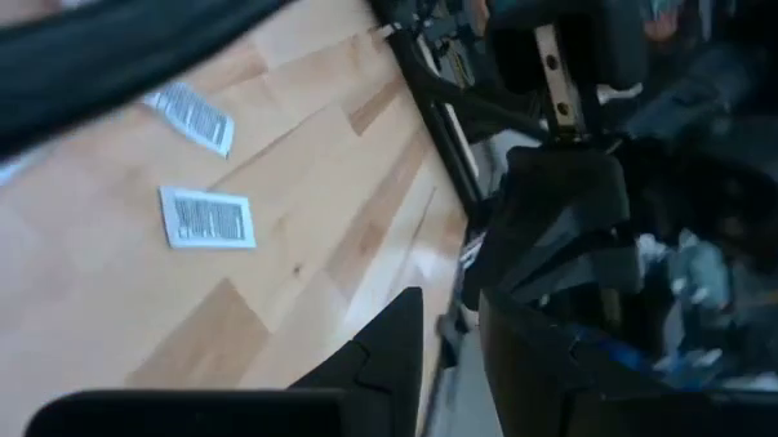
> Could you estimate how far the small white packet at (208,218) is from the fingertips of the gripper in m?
approximately 0.179 m
